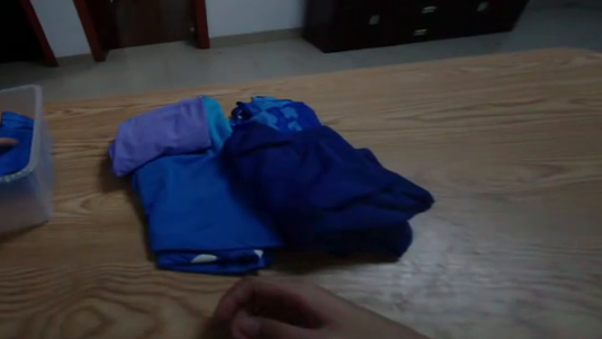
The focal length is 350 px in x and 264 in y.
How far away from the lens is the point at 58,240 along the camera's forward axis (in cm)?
39.7

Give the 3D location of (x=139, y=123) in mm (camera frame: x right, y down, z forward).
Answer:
(-229, -81, 496)

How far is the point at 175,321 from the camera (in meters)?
0.369

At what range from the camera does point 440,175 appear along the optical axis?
1.924ft

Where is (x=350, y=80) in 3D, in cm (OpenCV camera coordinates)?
(10.7, -24.8, 81.8)

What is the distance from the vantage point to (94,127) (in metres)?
0.589

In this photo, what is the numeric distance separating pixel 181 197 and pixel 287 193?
0.429ft

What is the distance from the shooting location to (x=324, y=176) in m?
0.438

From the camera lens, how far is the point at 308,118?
1.951ft

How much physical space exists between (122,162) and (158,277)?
0.628ft

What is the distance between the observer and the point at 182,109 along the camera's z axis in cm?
48.8

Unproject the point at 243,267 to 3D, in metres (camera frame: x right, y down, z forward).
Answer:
(-0.062, 0.136, 0.418)

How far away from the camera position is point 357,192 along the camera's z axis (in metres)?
0.436

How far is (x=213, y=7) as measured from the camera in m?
2.286
